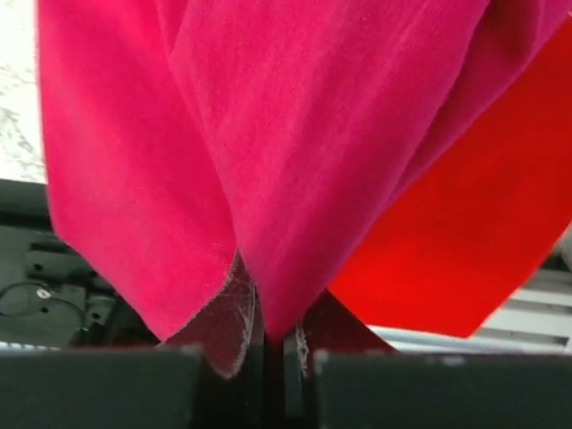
**Question:** In this picture, how far from the camera is the spot at pixel (385, 98) in m? No need to be exact.
**Answer:** 0.10 meters

**Question:** Identify whichever of the spot at pixel (113, 116) and the spot at pixel (534, 254) lies farther from the camera.
**Answer:** the spot at pixel (534, 254)

**Question:** Order the spot at pixel (303, 276) and the spot at pixel (22, 11) by distance to the camera: which is closest?
**Answer:** the spot at pixel (303, 276)

**Question:** what is distance between the spot at pixel (303, 276) and the spot at pixel (22, 11)
Measure in m. No need to be exact.
**Answer:** 0.27 meters

**Question:** Let me check the distance from the spot at pixel (47, 290) to the spot at pixel (113, 116). Measure in m. No need to be exact.
**Answer:** 0.25 meters

**Question:** What's the distance to the spot at pixel (47, 290) from the camera position in m? No need to be exact.
**Answer:** 0.38 meters

**Question:** Camera distance of the spot at pixel (391, 384) in m? No need to be exact.
**Answer:** 0.03 meters

